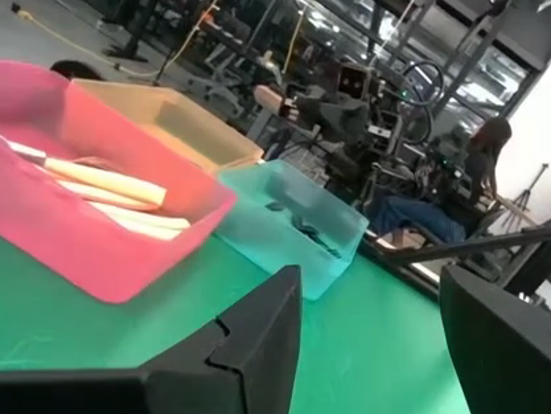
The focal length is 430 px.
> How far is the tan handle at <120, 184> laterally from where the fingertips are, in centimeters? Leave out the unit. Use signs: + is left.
+22.9
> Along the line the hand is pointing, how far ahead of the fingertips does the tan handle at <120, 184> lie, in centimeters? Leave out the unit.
32.5
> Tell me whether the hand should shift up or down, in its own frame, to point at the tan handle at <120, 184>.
down
